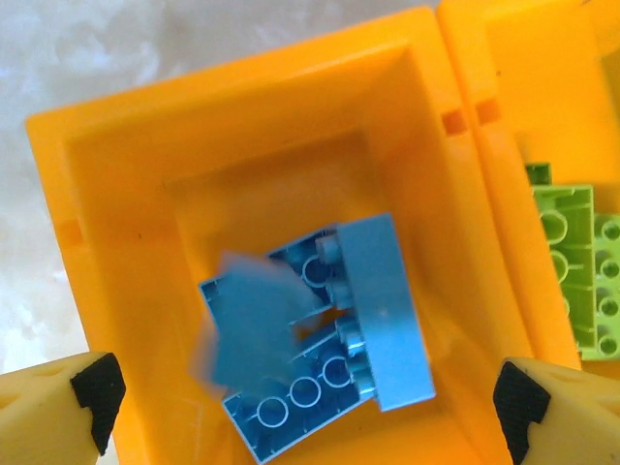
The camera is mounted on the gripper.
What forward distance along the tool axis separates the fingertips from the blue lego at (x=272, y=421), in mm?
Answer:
33 millimetres
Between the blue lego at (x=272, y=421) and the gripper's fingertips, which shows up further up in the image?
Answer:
the gripper's fingertips
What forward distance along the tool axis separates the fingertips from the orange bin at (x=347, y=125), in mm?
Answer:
105 millimetres
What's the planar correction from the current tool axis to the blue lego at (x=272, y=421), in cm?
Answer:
left 1.3 centimetres; down 6.0 centimetres
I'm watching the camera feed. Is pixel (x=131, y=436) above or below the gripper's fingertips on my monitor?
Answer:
below
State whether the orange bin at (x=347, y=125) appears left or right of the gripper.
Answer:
right
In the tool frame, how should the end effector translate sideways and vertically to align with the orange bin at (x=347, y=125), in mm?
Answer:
right 18 millimetres; up 42 millimetres
